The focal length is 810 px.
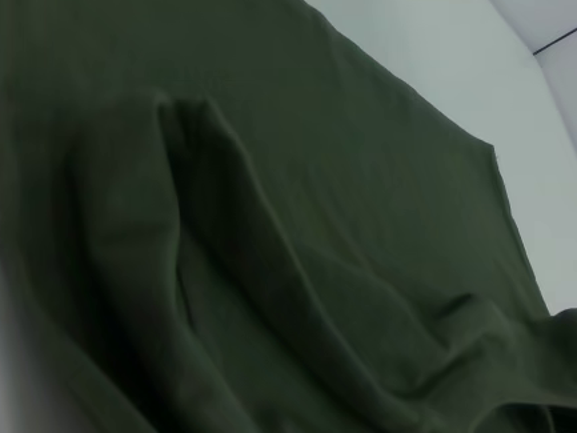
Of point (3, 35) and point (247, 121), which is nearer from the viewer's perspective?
point (3, 35)

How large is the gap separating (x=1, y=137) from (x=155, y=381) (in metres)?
0.09

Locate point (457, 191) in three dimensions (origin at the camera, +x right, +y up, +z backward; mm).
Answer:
(124, 19, -613)

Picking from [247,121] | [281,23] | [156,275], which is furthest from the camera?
[281,23]

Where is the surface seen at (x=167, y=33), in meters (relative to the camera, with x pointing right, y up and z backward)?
(-0.056, 0.085, -0.376)

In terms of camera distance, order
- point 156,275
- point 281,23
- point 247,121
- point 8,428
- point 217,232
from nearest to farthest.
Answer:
point 8,428 < point 156,275 < point 217,232 < point 247,121 < point 281,23

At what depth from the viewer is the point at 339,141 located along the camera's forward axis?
0.48 metres

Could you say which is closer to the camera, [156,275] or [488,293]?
[156,275]

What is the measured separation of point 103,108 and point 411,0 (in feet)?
1.73

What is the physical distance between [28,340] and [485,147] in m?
0.56

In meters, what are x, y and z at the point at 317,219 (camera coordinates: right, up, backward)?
(0.015, -0.001, -0.413)

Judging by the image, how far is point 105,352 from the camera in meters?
0.25

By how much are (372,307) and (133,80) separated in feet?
0.52

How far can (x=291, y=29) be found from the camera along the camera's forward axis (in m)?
0.50

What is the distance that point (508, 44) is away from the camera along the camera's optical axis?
41.91 inches

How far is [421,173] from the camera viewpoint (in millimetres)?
568

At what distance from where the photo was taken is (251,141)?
393mm

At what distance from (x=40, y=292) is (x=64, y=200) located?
0.129ft

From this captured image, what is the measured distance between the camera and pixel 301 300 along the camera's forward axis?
0.33 meters

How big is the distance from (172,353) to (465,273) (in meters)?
0.33

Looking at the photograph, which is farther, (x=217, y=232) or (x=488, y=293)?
(x=488, y=293)

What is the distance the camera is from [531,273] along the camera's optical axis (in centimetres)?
66.0

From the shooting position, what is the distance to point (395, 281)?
0.45 metres
